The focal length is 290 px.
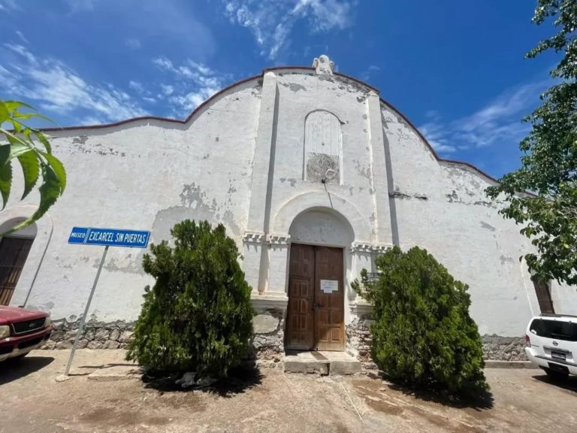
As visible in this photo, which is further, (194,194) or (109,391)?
(194,194)

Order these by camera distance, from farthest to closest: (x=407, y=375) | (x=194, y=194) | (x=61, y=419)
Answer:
(x=194, y=194), (x=407, y=375), (x=61, y=419)

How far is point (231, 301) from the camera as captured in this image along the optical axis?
518 centimetres

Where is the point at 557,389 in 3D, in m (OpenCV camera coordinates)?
(6.17, 3.95, 6.54)

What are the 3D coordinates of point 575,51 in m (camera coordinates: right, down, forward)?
(7.71, -4.43, 7.68)

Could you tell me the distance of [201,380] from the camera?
4949 mm

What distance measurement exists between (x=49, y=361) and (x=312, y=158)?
7.78 meters

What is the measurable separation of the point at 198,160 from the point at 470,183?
9337 millimetres

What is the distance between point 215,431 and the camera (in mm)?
3699

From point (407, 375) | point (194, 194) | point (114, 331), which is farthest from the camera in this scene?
point (194, 194)

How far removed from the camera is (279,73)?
962cm

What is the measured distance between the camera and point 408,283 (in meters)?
5.84

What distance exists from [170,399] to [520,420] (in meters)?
5.72

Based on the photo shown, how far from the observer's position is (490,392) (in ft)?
19.5

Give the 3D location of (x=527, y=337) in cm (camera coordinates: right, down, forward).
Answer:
(645, 326, 773)

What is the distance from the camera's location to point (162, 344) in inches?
188

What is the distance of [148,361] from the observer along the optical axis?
4766 millimetres

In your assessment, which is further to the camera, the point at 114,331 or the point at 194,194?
the point at 194,194

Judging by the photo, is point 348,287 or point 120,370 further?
point 348,287

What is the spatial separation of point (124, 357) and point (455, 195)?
10.7m

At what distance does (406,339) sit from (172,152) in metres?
7.62

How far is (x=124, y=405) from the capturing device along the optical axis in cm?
417

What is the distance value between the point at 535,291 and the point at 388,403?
753cm
